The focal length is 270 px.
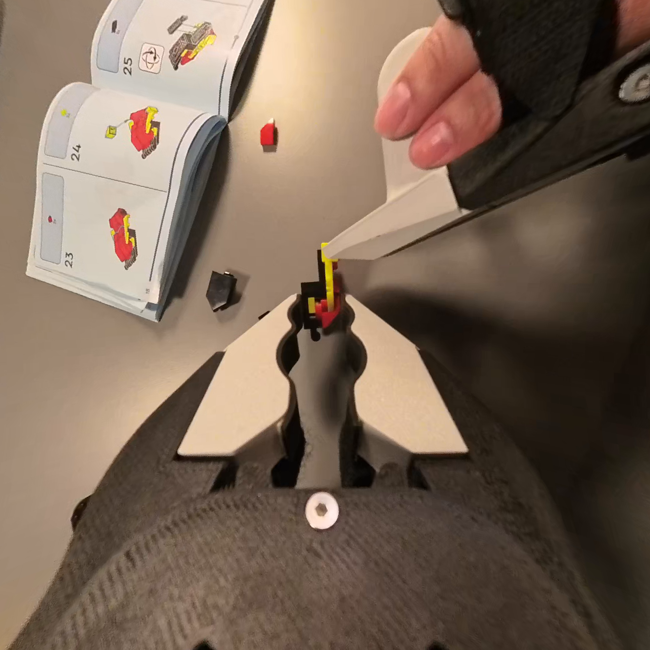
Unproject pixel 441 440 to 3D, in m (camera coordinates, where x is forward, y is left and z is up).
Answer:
(0.067, -0.029, -0.028)

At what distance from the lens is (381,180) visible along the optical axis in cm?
16.2

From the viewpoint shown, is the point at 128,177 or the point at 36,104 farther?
the point at 36,104

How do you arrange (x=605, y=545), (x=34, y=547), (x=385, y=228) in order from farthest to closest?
(x=34, y=547) → (x=605, y=545) → (x=385, y=228)

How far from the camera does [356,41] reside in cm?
16.8

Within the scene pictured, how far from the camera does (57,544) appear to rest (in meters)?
0.172

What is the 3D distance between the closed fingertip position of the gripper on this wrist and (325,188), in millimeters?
69

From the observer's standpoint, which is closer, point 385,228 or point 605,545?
point 385,228

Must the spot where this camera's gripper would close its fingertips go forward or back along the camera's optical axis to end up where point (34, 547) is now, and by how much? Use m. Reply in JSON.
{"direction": "forward", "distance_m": 0.021}

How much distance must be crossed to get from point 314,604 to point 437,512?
0.083 feet

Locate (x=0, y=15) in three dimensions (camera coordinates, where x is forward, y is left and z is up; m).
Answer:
(0.198, 0.236, 0.225)

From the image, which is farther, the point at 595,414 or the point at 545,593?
the point at 595,414

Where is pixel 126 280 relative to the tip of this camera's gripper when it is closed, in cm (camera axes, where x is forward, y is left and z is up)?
(1.2, 12.0, 1.1)

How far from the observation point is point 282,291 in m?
0.166

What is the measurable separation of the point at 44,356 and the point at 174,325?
0.304 ft

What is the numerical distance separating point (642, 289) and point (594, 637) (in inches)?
6.96

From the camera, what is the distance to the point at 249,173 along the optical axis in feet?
0.564

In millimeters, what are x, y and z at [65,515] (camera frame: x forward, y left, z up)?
(172, 164, -120)

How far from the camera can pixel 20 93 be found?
19.3cm

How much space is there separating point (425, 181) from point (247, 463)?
0.092 metres

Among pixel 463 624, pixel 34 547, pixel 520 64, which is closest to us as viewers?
pixel 463 624

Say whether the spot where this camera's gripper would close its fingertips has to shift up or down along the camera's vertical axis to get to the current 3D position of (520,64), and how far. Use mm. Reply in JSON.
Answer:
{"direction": "up", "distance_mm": 42}

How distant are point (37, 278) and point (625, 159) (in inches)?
14.25

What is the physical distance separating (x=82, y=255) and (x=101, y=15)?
171 mm

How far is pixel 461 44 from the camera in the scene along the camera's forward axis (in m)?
0.071

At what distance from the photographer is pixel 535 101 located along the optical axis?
0.201 feet

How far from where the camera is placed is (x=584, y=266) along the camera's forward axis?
0.484 feet
